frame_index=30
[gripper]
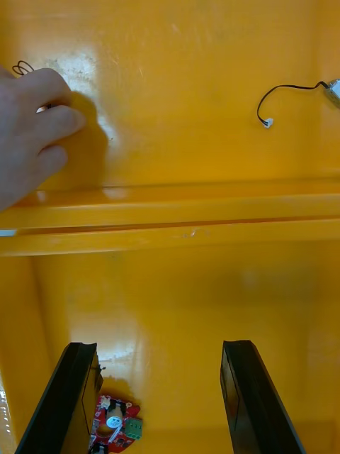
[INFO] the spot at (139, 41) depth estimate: 220 mm
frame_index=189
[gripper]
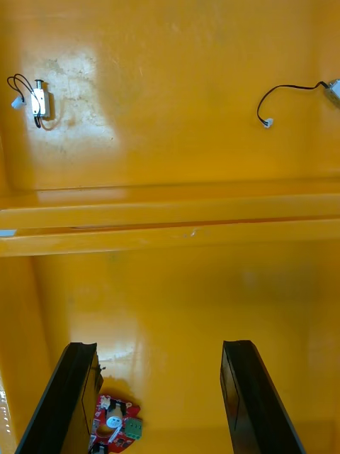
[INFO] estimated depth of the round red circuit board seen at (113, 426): 268 mm
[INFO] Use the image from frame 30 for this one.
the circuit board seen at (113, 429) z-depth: 291 mm
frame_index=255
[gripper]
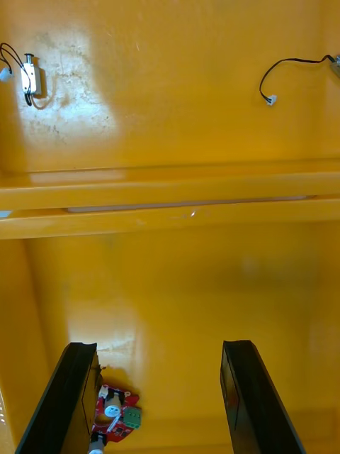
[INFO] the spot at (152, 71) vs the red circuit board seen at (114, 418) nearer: the spot at (152, 71)
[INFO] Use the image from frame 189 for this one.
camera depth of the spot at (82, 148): 238 mm
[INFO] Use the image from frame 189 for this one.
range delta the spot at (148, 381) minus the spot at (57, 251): 97 mm
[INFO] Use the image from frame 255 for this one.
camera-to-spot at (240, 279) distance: 259 mm
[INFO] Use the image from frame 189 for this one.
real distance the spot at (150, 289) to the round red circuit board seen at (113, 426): 140 mm
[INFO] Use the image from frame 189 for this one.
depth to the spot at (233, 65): 224 mm
